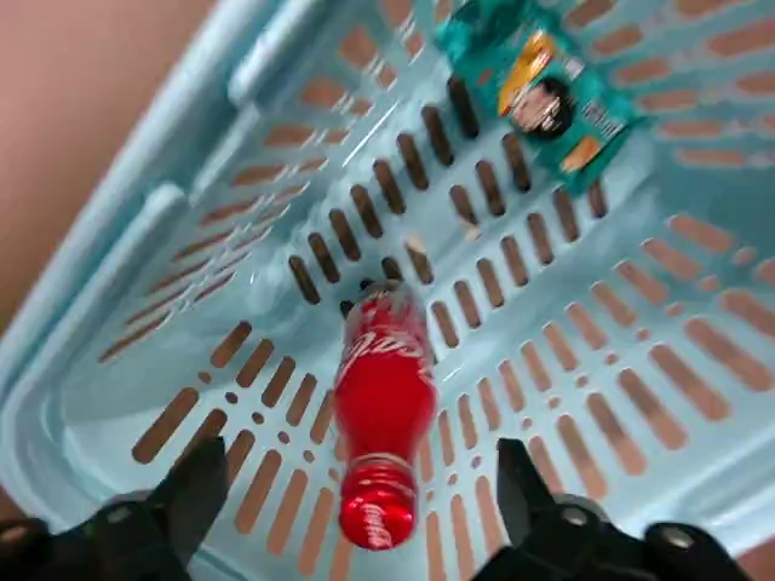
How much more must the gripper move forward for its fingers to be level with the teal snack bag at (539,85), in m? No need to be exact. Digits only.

0.11

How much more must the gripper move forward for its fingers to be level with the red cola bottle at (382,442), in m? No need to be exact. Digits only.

0.02

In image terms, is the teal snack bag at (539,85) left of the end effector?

No.

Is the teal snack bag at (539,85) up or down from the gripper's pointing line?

up

